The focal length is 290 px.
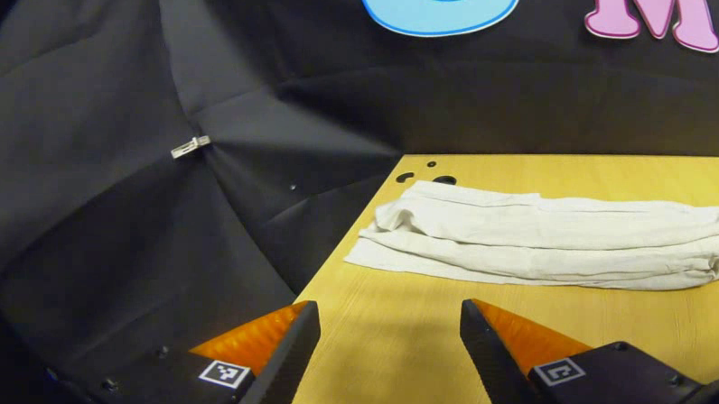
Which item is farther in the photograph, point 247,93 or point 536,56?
point 247,93

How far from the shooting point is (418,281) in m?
0.41

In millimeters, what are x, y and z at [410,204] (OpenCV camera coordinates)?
(83, 5, 467)

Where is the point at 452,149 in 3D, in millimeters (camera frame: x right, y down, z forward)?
(231, -147, 676)

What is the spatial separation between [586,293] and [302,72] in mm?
721

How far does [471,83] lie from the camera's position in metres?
0.48

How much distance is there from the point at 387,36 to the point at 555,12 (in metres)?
0.32

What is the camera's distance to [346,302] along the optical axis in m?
0.41

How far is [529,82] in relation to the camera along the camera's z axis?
0.43m

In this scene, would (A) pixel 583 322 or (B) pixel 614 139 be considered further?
(B) pixel 614 139

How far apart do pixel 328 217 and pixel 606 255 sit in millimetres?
680

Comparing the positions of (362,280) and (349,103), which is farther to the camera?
(349,103)

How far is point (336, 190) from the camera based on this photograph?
802 mm

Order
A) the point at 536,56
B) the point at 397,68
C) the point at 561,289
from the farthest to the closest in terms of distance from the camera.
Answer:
the point at 397,68, the point at 536,56, the point at 561,289

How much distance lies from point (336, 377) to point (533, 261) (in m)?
0.32

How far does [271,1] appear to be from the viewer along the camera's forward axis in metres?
0.46

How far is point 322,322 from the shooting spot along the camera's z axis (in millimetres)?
392

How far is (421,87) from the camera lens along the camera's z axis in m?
0.54

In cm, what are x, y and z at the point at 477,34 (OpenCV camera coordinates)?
(19.8, -32.5, 38.8)

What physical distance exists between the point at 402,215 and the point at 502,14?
0.43 metres

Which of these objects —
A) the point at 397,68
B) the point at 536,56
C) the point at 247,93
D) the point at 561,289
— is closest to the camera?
the point at 561,289

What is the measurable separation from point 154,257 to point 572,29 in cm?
99.0

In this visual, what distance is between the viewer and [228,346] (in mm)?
100
